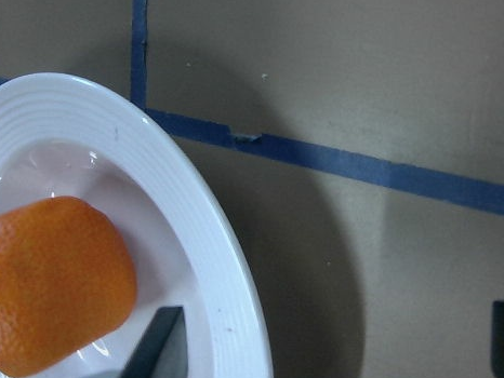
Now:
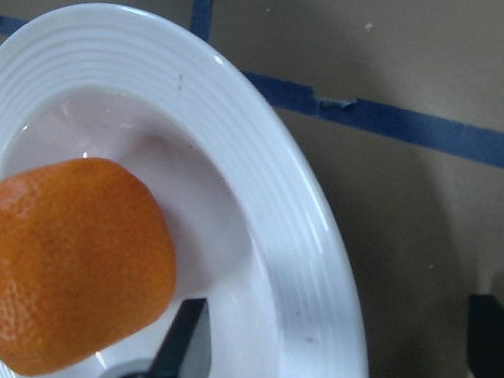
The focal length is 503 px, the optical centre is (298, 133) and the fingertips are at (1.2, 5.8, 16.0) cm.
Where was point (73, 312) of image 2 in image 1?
[46, 324]
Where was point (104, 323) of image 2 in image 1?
[73, 330]
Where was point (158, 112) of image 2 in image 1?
[106, 157]
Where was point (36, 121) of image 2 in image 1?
[9, 168]
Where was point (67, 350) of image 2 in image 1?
[44, 354]
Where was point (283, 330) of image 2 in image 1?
[212, 323]
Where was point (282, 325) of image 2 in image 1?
[211, 320]
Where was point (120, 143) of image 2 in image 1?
[82, 179]
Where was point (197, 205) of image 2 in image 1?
[149, 227]
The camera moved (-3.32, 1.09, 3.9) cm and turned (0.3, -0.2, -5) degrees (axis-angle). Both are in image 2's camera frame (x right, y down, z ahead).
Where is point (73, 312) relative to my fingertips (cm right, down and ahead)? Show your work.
Same point in image 1: (46, 324)
Lens distortion: small
Corrected for the turn = (46, 324) rotated by (-0.3, 0.2, 5) degrees = (32, 304)
Disparity in x = 32 − 73 = -41 px
Pixels from centre = 32 − 298 = -266 px
Depth = (focal length × move right − pixels from centre × move ahead) / disparity = (503 × (-3.32) − (-266) × 3.9) / (-41) = (-1669.96 − (-1037.4)) / (-41) = -632.56 / (-41) = 15.4 cm
Right of the camera = (x − centre x) × depth / focal length = (73 − 298) × 15.4 / 503 = -6.9 cm
Down from the camera = (y − centre y) × depth / focal length = (312 − 133) × 15.4 / 503 = 5.5 cm
From the fingertips = (right, down, depth) − fingertips = (-6.9, 5.5, 15.4) − (1.2, 5.8, 16.0) = (-8.1, -0.3, -0.6) cm
Between the fingers? no
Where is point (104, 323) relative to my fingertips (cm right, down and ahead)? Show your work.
Same point in image 1: (73, 330)
Lens distortion: small
Corrected for the turn = (73, 330) rotated by (-0.3, 0.2, 5) degrees = (58, 312)
Disparity in x = 58 − 104 = -46 px
Pixels from centre = 58 − 298 = -240 px
Depth = (focal length × move right − pixels from centre × move ahead) / disparity = (503 × (-3.32) − (-240) × 3.9) / (-46) = (-1669.96 − (-936)) / (-46) = -733.96 / (-46) = 16.0 cm
Right of the camera = (x − centre x) × depth / focal length = (104 − 298) × 16.0 / 503 = -6.2 cm
Down from the camera = (y − centre y) × depth / focal length = (323 − 133) × 16.0 / 503 = 6.0 cm
From the fingertips = (right, down, depth) − fingertips = (-6.2, 6.0, 16.0) − (1.2, 5.8, 16.0) = (-7.4, 0.2, 0.0) cm
Between the fingers? no
